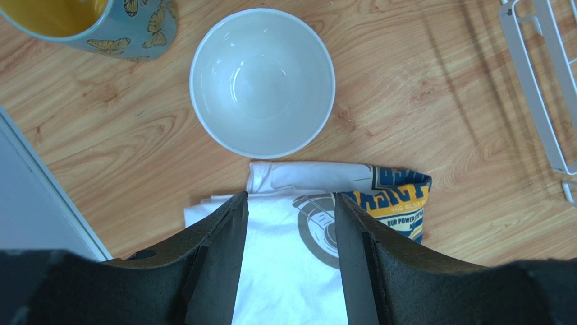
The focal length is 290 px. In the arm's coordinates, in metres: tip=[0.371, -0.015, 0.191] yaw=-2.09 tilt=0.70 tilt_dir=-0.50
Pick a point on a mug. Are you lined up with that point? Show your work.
Mug: at (117, 28)
Spot straight below the gripper: (295, 153)
Error right in the picture ≈ -0.127 m
Error up in the picture ≈ 0.103 m
Picture right, in the arm's axes = (cos(yaw), sin(yaw)) = (cos(-2.09), sin(-2.09)) = (-0.496, -0.868)
Picture up, in the arm's axes = (-sin(yaw), cos(yaw)) = (0.868, -0.496)
Move = error right × picture right + error up × picture up = -0.127 × (-0.496, -0.868) + 0.103 × (0.868, -0.496) = (0.152, 0.059) m
Target = tip + move = (0.371, -0.015) + (0.152, 0.059) = (0.523, 0.044) m
Length of the move = √(0.152² + 0.059²) = 0.163 m
Lined up (within 0.02 m)? 0.163 ≥ 0.02, so no
